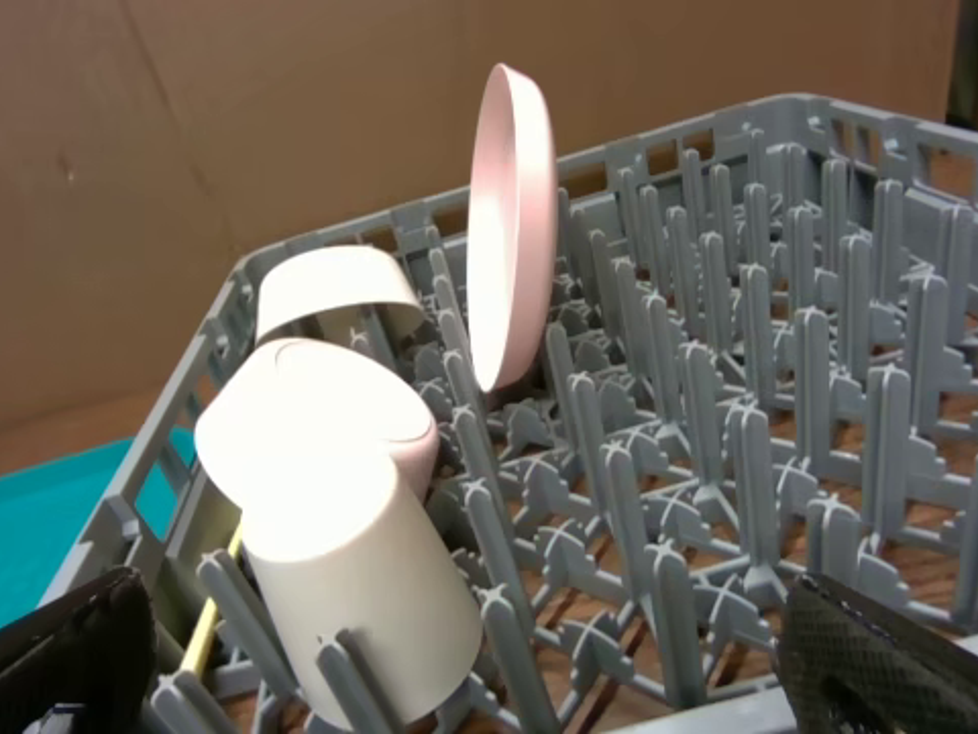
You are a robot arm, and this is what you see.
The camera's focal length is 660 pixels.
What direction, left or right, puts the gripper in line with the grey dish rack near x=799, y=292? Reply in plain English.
Relative to the gripper, the grey dish rack is on the right.
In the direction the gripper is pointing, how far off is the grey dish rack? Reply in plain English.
Looking down the gripper's axis, the fingertips are behind the grey dish rack by 33.7 cm.
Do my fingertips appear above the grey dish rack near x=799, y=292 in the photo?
No.
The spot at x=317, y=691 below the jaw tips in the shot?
Yes.
